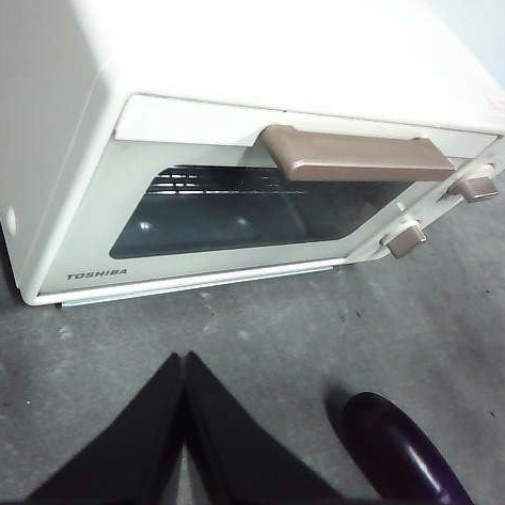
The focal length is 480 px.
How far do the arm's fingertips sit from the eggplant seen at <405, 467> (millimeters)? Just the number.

291

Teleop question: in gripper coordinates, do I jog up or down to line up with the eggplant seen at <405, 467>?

down

